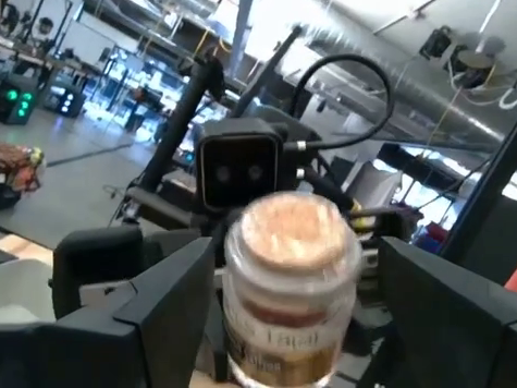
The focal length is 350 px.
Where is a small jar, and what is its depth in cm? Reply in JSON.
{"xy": [294, 262], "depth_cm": 8.6}
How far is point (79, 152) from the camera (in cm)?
416.5
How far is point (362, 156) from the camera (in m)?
4.857
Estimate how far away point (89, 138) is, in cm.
483.3
